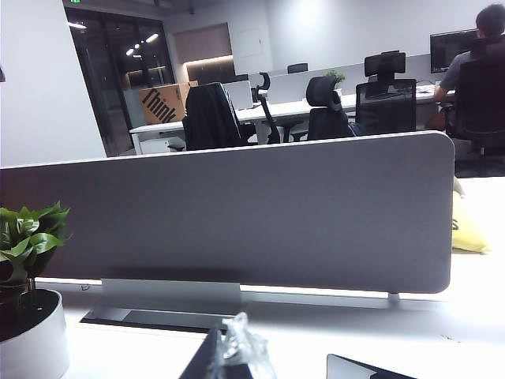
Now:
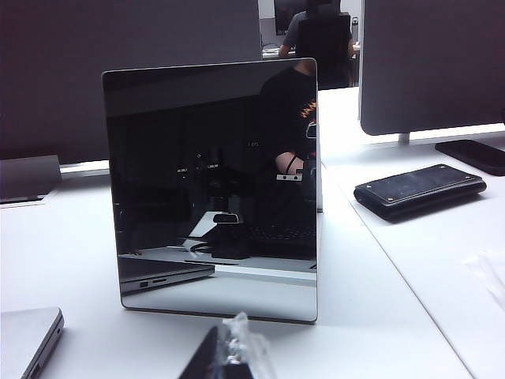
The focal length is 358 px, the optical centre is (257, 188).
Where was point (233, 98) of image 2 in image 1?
out of view
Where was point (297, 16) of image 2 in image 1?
[460, 57]
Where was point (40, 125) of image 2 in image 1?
[228, 253]
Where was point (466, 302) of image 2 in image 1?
out of view
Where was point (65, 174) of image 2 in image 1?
[244, 293]
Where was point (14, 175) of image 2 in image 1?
[204, 294]
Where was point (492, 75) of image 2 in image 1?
out of view
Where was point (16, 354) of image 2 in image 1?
out of view
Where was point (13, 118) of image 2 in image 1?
[207, 245]
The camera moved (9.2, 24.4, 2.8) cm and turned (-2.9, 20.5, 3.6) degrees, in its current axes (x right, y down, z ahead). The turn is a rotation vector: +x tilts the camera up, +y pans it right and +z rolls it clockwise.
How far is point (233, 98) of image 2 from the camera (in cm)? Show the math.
Same point in image 1: out of view, so can't triangulate
Depth by eye ≈ 30.3 cm
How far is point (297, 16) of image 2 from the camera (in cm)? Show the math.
Same point in image 1: (460, 57)
Lens distortion: small
With the camera's turn undone = (460, 57) rotated by (2.9, -20.5, -3.6) degrees = (308, 45)
Disparity in y = 45 − 16 = 29 px
Pixels from centre = 45 − 188 = -143 px
Depth = (focal length × move down − pixels from centre × move ahead) ÷ disparity = (358 × 24.4 − (-143) × 2.8) ÷ 29 = (8735.2 − (-400.4)) ÷ 29 = 9135.6 ÷ 29 = 315.0 cm
